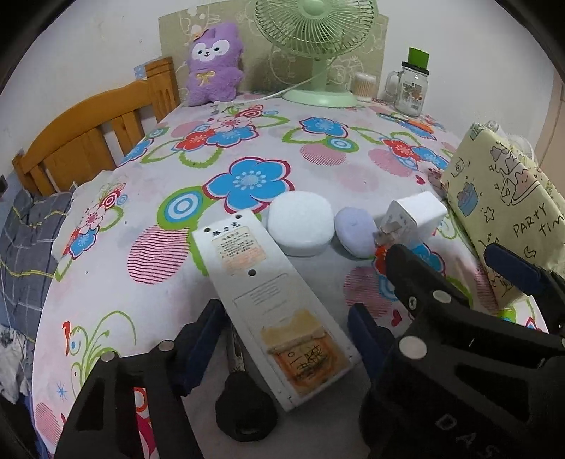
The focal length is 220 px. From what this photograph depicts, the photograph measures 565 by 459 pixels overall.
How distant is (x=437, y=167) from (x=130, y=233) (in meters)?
0.378

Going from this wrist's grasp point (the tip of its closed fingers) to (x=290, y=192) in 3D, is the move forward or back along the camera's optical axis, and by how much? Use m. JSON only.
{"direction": "forward", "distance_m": 0.030}

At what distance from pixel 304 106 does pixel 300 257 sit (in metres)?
0.351

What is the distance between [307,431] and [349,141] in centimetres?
30.9

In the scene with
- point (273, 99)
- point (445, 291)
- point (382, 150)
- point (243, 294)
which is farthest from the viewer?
point (273, 99)

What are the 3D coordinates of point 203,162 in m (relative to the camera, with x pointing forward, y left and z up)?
(0.222, 0.093, 0.096)

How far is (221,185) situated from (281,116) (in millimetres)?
207

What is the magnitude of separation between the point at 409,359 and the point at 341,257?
4.16 inches

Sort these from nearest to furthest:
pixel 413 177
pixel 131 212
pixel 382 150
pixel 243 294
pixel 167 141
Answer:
pixel 243 294
pixel 131 212
pixel 413 177
pixel 382 150
pixel 167 141

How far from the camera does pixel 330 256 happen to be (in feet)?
0.482

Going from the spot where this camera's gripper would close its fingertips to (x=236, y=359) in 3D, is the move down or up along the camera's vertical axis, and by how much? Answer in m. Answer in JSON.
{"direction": "down", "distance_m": 0.026}

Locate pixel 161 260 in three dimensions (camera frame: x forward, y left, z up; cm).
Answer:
(14.2, 9.1, -1.0)

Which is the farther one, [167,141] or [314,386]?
[167,141]

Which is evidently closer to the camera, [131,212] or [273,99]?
[131,212]

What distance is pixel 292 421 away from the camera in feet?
0.276

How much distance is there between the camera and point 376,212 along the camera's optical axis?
0.175 m

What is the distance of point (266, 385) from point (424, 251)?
0.151 metres

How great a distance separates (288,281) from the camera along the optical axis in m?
0.113

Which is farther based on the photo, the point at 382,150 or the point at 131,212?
the point at 382,150

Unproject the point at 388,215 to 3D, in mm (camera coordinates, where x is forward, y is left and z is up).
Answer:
(137, -72, 21)

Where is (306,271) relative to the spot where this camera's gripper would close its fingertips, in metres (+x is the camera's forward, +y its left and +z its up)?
(0.009, -0.014, 0.019)

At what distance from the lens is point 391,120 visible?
34.7cm

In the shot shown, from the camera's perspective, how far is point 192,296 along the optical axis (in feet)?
0.416

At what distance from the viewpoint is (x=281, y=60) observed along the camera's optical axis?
0.400m

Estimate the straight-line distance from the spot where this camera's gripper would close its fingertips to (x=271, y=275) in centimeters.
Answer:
2.6

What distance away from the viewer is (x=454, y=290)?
0.058 m

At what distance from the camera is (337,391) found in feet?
0.310
